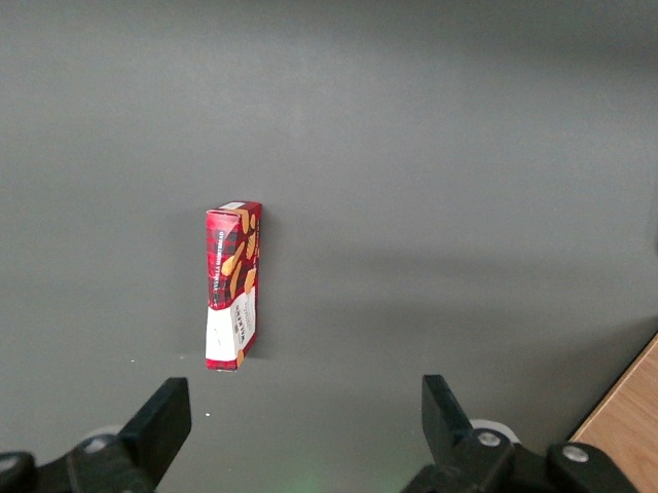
(1) Find the distance between the spot at pixel (501, 232) and the camera.
a. 36.0 cm b. 116.4 cm c. 78.7 cm d. 53.2 cm
Solution: d
(2) Can you tell how far the spot at pixel (377, 28) is from the camera?
a. 47.0 cm b. 30.5 cm
Solution: a
(3) The spot at pixel (576, 379) vs the spot at pixel (336, 74): is the first one farther from the camera?
a. No b. Yes
Solution: b
